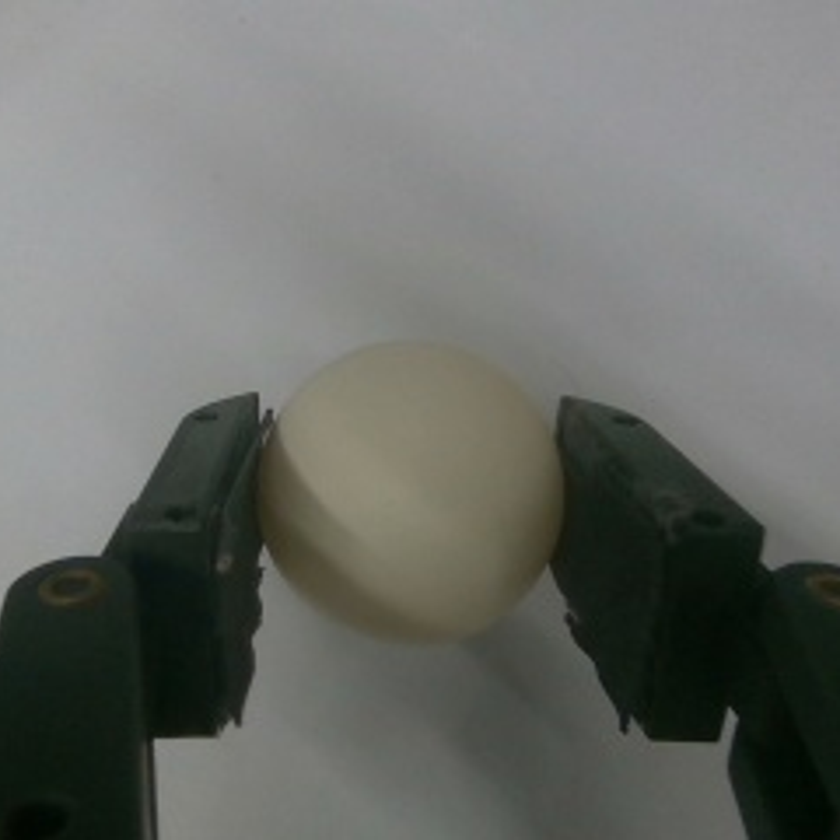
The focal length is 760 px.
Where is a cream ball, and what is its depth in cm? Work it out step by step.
Pixel: (407, 484)
Edges: (260, 493), (561, 493)
Apparent size = 561 - 260 = 301 px
True size ≈ 3.7 cm
Depth = focal length * true size / apparent size = 760 * 3.7 / 301 = 9.3 cm
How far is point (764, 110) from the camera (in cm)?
17.1
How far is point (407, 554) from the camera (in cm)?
8.7
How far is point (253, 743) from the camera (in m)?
0.140
